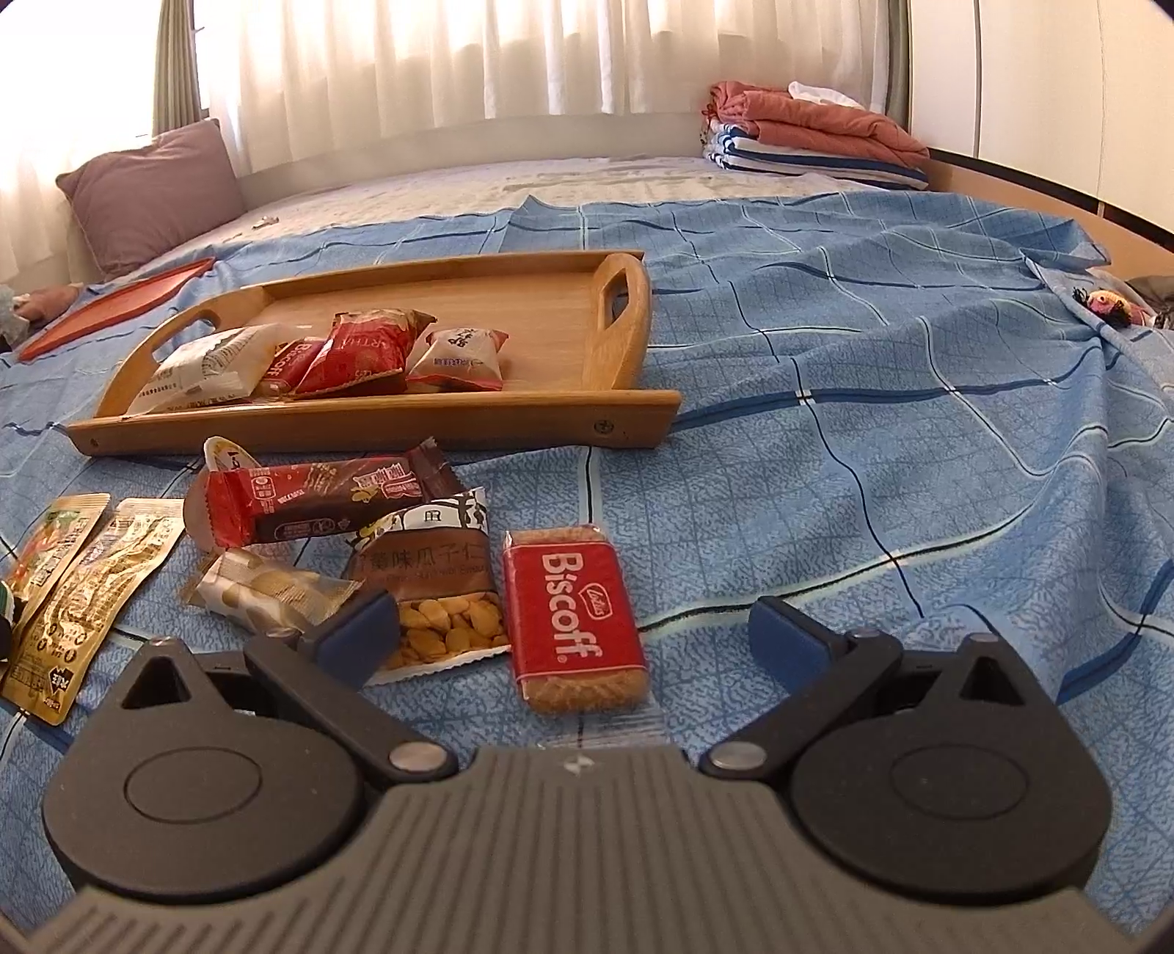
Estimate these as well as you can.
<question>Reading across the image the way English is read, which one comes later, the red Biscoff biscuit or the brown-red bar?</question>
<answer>the red Biscoff biscuit</answer>
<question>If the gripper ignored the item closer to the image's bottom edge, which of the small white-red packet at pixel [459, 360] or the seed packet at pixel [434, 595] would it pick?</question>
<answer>the small white-red packet</answer>
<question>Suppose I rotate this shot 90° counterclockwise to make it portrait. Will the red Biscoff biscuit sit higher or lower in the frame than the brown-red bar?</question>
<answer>higher</answer>
